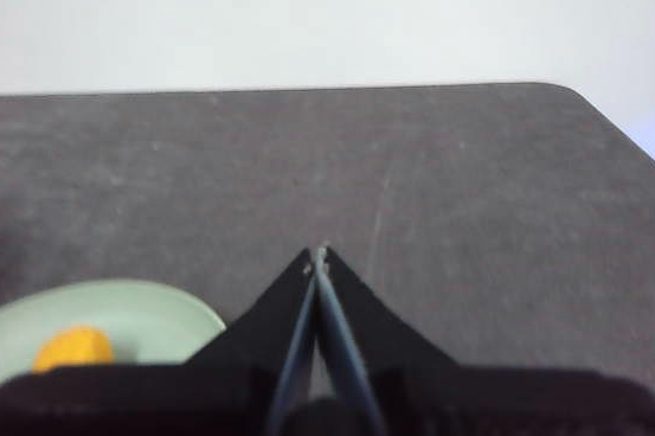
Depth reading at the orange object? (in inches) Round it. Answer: 12 in
